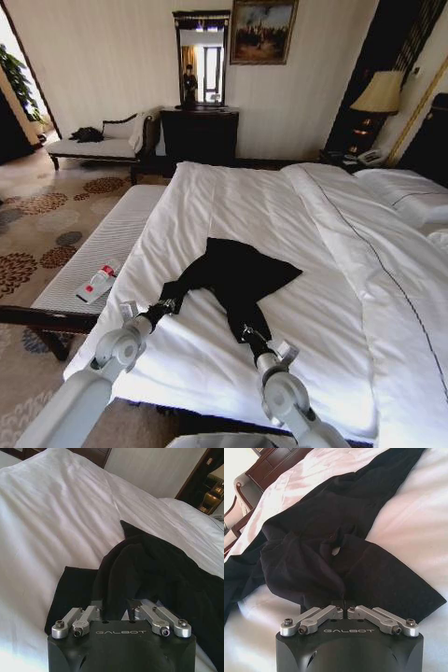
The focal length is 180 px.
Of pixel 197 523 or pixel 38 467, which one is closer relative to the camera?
pixel 38 467

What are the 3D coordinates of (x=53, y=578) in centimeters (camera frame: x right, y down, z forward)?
(-8.2, 2.7, 25.4)

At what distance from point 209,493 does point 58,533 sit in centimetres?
251.5

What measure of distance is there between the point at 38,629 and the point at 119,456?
342.6cm

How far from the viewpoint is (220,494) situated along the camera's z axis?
7.605 feet

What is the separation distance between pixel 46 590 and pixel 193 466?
12.582ft

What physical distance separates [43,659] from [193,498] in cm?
370.6

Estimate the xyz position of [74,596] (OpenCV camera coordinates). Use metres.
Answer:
(-0.048, 0.047, 0.236)

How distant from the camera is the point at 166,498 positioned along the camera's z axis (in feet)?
5.551

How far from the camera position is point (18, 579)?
8.71 inches

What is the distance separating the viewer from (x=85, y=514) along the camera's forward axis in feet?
1.680

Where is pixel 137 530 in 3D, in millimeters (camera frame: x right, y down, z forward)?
(77, -90, 556)

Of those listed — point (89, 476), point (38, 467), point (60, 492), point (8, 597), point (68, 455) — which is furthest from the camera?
point (68, 455)

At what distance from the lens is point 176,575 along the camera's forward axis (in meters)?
0.367

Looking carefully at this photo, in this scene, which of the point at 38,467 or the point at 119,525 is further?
the point at 38,467

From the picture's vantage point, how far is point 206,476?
314.7 cm

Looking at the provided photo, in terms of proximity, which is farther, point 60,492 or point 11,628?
point 60,492

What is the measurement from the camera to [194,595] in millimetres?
329

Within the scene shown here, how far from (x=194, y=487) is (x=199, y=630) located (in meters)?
3.549

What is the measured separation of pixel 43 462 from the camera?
0.792 metres

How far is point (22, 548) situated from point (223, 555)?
0.969 meters

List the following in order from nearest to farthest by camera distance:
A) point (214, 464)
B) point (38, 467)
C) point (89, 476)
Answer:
point (38, 467) < point (89, 476) < point (214, 464)

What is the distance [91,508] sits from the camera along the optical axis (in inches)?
22.38
